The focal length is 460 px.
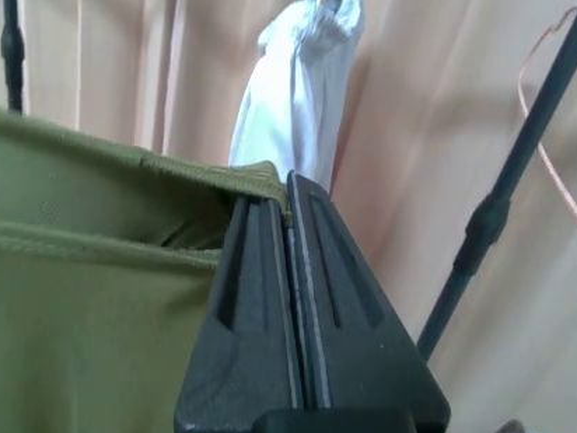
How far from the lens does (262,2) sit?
2.606ft

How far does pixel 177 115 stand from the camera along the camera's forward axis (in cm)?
94.1

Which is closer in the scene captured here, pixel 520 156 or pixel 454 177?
pixel 520 156

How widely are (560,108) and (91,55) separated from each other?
87.6 centimetres

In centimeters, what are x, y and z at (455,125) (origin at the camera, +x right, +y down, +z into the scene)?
(27.6, -15.1, 77.8)

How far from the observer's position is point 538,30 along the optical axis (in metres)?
0.687

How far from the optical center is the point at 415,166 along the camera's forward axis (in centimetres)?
82.7

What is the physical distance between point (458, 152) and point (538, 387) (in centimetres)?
49.0

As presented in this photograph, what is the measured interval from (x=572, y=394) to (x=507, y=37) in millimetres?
661

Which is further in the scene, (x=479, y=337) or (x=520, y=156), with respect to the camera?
(x=479, y=337)

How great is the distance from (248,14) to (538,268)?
0.676 meters

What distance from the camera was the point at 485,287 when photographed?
0.873 metres

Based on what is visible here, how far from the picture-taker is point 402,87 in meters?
0.778

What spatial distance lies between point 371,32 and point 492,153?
0.281m

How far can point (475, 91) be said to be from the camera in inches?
29.41

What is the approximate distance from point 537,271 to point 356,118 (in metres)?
0.410

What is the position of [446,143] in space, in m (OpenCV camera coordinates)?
(0.265, -0.123, 0.794)

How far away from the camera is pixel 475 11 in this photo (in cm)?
70.0

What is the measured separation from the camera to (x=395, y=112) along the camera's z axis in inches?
31.46

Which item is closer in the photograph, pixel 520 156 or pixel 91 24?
pixel 520 156

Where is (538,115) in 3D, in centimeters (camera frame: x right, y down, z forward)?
(24.0, -9.7, 45.7)
